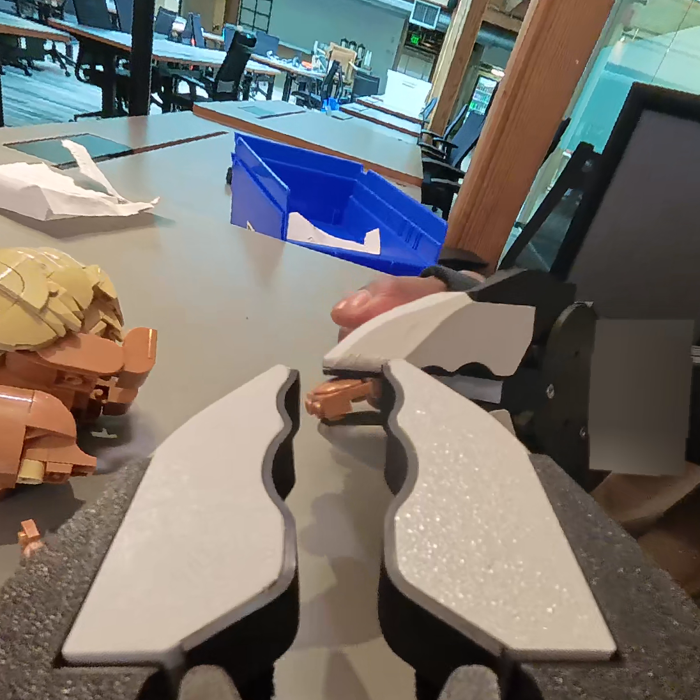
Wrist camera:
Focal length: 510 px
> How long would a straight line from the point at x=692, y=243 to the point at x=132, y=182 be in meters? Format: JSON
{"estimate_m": 0.833}
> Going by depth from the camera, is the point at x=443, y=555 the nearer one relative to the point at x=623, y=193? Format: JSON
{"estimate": true}
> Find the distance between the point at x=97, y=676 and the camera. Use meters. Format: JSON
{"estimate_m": 0.056}
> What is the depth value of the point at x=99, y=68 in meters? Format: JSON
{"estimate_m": 3.951}
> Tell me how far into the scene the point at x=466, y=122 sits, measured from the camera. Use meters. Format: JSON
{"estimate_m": 5.033}
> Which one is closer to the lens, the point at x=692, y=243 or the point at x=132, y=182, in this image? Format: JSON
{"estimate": "point at x=692, y=243"}
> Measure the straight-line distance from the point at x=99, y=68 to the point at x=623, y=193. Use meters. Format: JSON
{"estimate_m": 4.276}
